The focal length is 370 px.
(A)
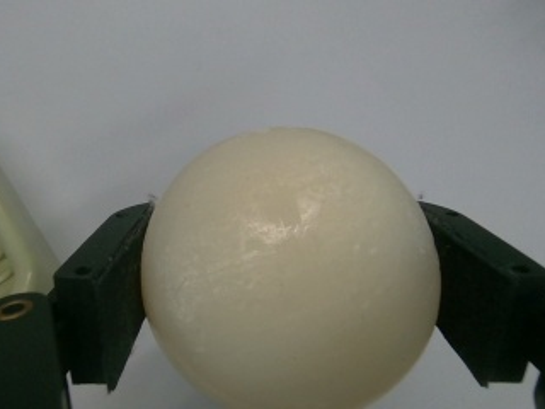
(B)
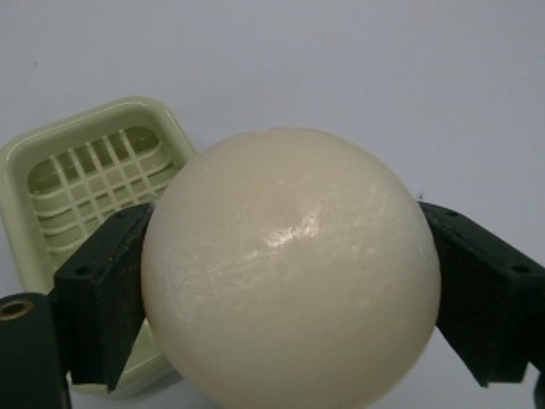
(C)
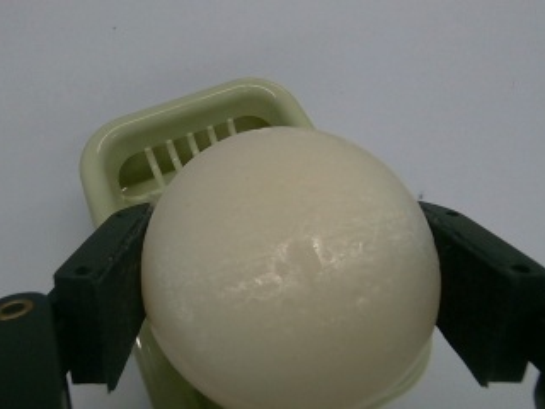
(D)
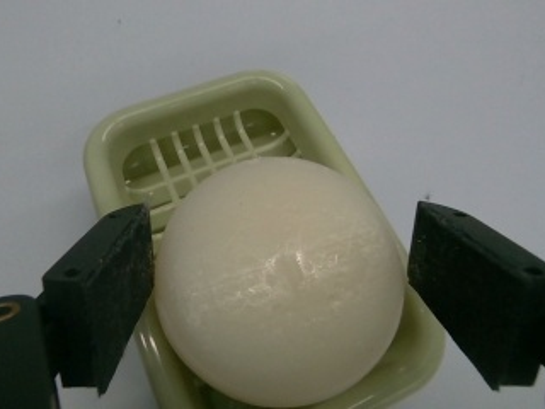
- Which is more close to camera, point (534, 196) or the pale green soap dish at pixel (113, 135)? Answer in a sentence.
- The pale green soap dish at pixel (113, 135) is nearer.
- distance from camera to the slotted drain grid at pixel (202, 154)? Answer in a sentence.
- The depth is 144 millimeters.
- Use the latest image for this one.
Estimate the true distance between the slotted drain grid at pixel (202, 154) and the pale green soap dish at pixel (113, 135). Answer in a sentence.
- My estimate is 34 millimeters.
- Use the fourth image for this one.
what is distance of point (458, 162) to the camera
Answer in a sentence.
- The camera is 173 millimeters from point (458, 162).
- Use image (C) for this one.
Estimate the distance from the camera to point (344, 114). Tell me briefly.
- 184 millimeters.
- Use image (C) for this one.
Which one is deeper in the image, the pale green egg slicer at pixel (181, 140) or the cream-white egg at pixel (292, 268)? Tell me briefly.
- Probably the pale green egg slicer.
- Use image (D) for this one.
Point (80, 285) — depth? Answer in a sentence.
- Point (80, 285) sits about 59 millimeters away.
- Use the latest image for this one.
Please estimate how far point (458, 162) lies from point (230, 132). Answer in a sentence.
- It's about 104 millimeters.
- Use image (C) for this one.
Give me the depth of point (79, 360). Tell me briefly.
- Looks like 66 millimeters.
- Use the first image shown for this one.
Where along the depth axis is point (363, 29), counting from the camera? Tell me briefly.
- 261 millimeters, roughly.
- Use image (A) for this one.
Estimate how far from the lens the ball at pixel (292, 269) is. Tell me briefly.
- Approximately 68 millimeters.
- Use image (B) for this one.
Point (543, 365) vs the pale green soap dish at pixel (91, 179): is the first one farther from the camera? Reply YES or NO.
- NO
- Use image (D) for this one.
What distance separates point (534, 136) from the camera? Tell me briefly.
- 182 millimeters.
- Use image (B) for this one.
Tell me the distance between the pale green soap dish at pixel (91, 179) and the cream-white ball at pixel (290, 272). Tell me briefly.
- Straight line: 143 millimeters.
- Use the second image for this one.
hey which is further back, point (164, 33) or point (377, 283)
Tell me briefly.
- Point (164, 33), I'd say.
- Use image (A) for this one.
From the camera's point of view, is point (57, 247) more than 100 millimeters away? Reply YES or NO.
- YES
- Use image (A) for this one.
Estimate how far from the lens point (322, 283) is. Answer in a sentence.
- That's 68 millimeters.
